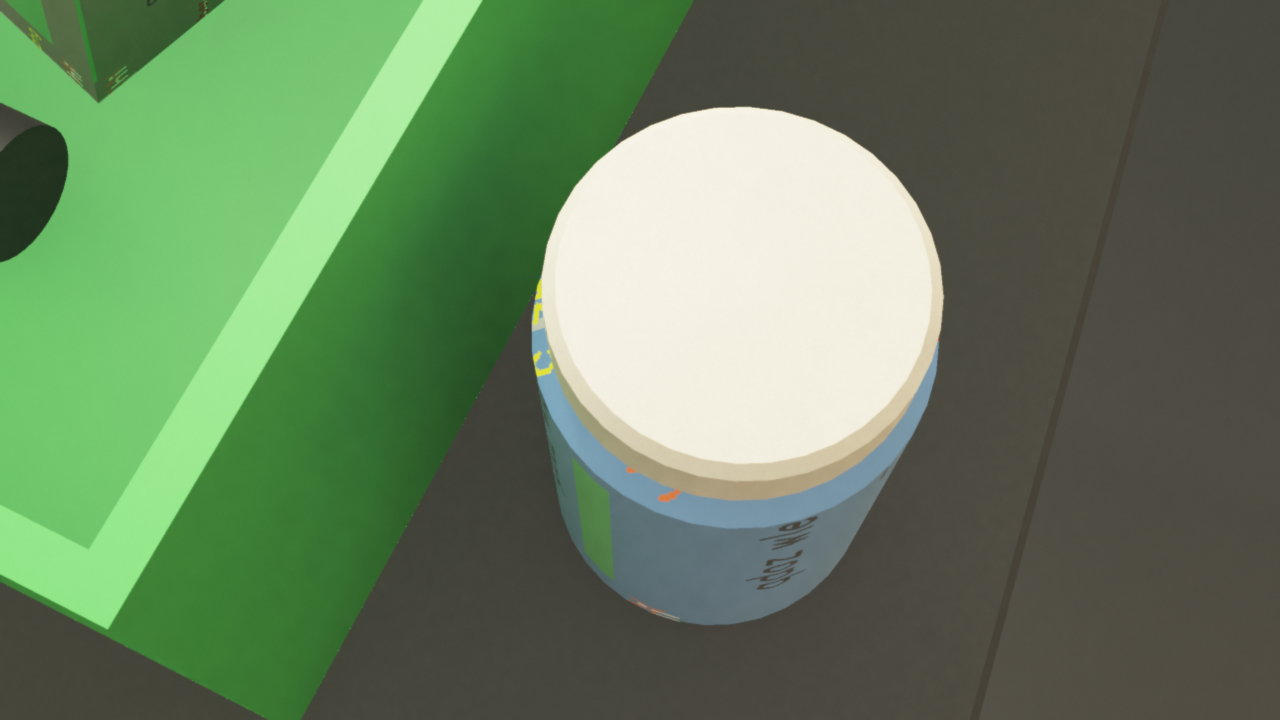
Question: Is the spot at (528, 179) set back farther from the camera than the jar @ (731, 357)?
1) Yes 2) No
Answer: 1) Yes

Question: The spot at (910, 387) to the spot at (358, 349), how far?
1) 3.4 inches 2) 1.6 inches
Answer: 1) 3.4 inches

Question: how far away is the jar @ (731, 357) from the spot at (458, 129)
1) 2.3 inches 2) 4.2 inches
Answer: 1) 2.3 inches

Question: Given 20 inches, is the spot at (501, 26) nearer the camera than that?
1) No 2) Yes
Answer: 2) Yes

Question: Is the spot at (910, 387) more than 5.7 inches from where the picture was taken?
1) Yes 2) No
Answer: 1) Yes

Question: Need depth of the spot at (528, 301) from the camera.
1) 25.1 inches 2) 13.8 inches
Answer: 2) 13.8 inches

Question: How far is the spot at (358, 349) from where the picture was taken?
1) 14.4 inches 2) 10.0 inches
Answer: 2) 10.0 inches

